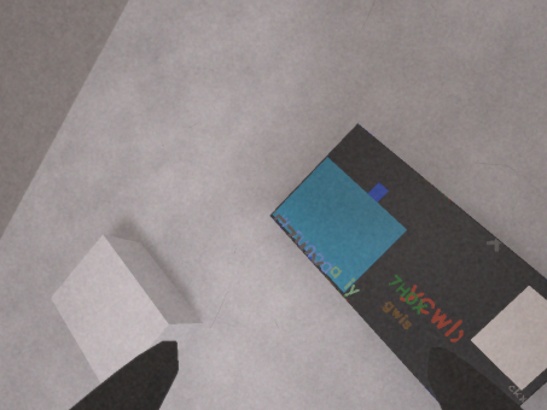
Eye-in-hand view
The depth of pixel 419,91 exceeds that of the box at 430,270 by 4.9 cm.
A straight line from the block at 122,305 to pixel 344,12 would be 26.6 cm long.
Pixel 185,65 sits 36.1 cm from the camera.
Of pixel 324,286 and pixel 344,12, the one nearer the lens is pixel 324,286.
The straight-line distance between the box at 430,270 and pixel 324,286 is 7.1 cm.
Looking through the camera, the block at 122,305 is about 27.5 cm away.
